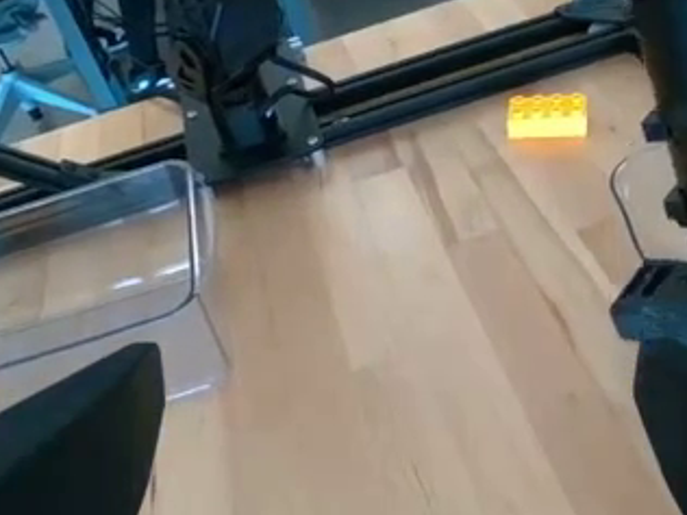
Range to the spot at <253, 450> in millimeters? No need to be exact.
452
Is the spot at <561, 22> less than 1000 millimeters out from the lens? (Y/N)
Y.
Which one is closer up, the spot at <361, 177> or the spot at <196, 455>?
spot at <196, 455>
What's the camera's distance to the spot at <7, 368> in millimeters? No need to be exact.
411
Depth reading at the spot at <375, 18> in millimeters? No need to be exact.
2446
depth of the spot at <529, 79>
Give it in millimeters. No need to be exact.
653
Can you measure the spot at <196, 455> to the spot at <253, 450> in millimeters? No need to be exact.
39
